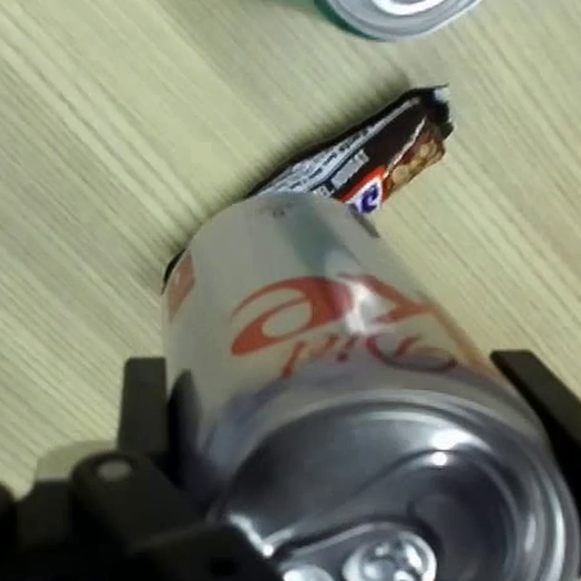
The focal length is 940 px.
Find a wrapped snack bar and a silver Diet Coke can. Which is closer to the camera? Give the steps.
Wrapped snack bar: at (372, 159), depth ≈ 35.4 cm
Silver Diet Coke can: at (343, 331), depth ≈ 14.1 cm
Compare the depths: 14.1 < 35.4
Closer: silver Diet Coke can
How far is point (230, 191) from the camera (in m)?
0.375
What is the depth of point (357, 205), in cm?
35.9
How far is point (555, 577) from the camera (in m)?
0.131
